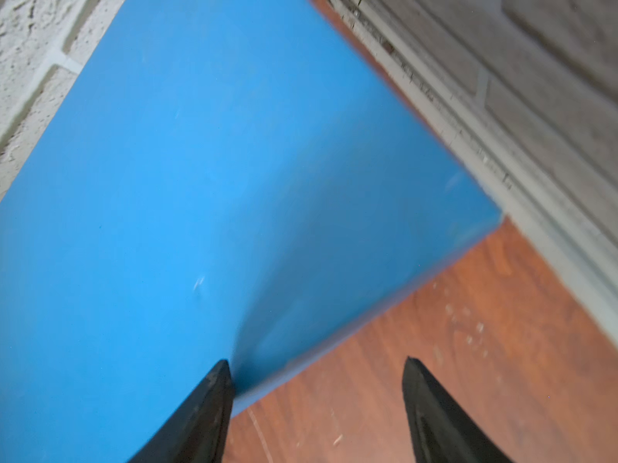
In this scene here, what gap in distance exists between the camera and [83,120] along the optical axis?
0.182 meters

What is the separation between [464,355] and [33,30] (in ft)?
1.457

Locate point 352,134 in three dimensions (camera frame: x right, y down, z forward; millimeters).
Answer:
(16, -32, 92)

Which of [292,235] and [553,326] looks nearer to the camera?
[292,235]

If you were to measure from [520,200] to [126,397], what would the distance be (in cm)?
28.7

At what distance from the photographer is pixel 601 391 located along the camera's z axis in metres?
0.131

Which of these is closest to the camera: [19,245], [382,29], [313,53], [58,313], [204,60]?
[313,53]

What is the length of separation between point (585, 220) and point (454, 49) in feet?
0.498

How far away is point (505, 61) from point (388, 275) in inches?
6.45

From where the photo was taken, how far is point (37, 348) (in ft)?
0.555

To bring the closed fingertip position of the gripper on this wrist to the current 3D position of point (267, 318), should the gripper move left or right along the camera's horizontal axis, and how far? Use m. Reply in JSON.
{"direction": "left", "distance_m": 0.020}

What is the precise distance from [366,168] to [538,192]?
0.196 meters

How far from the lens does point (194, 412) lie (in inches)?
2.85

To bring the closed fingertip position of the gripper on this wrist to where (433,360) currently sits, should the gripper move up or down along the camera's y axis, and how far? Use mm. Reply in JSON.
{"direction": "down", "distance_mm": 30}

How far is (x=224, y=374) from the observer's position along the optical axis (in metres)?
0.089

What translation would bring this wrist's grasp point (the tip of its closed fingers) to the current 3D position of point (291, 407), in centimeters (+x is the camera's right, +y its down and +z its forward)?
(-1.9, 8.4, 11.8)

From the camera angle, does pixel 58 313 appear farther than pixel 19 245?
No

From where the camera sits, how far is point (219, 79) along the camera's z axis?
0.126 meters

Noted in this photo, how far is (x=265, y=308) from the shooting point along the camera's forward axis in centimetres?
9.9

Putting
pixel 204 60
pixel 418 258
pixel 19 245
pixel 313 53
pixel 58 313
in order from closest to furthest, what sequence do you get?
pixel 418 258 < pixel 313 53 < pixel 204 60 < pixel 58 313 < pixel 19 245

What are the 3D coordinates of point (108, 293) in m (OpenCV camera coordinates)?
(-0.105, 0.030, 0.143)

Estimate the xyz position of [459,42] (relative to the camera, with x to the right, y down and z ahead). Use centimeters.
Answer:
(11.2, -13.1, 18.5)

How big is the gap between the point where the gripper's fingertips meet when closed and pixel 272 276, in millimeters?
39

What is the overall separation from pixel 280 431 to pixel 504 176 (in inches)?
10.71

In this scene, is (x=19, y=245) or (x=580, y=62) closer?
(x=580, y=62)

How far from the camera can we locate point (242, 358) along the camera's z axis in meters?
0.100

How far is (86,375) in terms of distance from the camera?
0.469 ft
